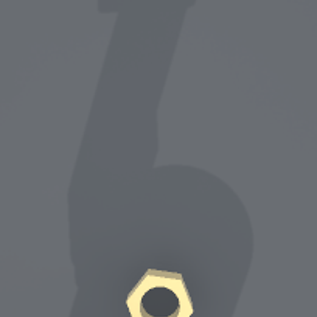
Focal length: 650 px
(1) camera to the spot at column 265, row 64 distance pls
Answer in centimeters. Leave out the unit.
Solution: 14.8
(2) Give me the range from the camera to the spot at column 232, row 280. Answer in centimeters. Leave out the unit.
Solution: 15.0
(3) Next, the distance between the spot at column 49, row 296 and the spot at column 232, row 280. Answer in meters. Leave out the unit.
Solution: 0.042
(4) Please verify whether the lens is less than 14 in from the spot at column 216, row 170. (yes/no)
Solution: Yes.
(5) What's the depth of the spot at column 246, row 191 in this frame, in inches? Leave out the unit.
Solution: 5.9
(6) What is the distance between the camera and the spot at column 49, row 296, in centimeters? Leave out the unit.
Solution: 15.2
